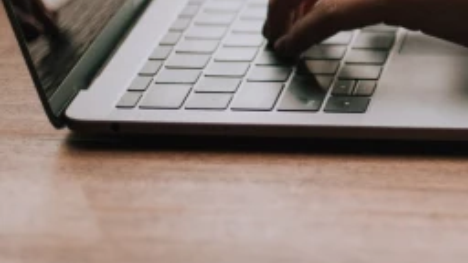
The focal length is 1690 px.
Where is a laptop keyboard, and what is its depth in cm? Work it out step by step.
Location: (242, 53)
Opposite edges: (158, 46), (388, 50)
Size in pixels = sqrt((388 - 158)**2 + (50 - 46)**2) = 230 px
Real size ~ 10.5 cm
Depth = focal length * real size / size in pixels = 1690 * 10.5 / 230 = 77.2 cm
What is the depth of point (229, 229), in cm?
66.0
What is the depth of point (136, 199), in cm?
68.3
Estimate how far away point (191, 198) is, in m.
0.68
